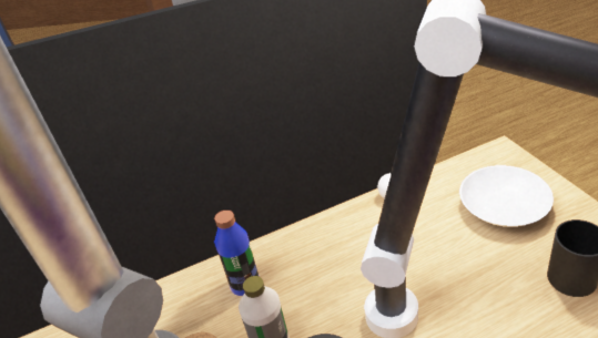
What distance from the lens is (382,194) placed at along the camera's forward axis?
42.64 inches

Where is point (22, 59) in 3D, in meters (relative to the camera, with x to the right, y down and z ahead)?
(-0.514, -0.207, 1.069)

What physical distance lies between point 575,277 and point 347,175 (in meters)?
0.811

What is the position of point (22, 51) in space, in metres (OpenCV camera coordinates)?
(-0.511, -0.221, 1.061)

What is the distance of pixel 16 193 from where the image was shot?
1.929 feet

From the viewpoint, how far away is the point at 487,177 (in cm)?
108.5

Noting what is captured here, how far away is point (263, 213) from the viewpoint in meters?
1.509

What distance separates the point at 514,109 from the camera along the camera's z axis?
247.0 centimetres

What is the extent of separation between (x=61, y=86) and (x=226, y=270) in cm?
51.8

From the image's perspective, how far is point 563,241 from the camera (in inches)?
34.59

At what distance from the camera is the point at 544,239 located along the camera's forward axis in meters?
0.956

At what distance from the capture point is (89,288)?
0.689m

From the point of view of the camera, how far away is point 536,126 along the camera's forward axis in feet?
7.662

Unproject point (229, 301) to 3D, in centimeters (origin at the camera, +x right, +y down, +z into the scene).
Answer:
(-12.0, 23.3, 96.5)
